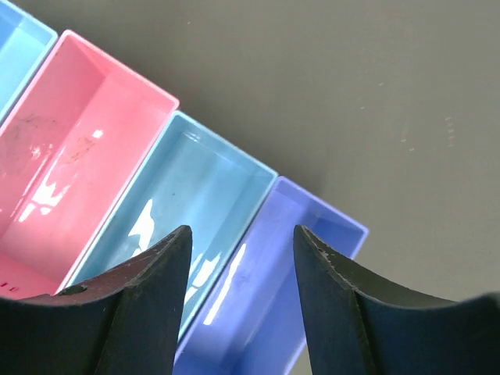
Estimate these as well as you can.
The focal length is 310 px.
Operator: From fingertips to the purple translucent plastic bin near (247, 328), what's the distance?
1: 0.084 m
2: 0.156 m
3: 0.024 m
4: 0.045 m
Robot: 2
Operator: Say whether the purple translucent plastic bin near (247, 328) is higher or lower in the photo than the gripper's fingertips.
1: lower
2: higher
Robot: 1
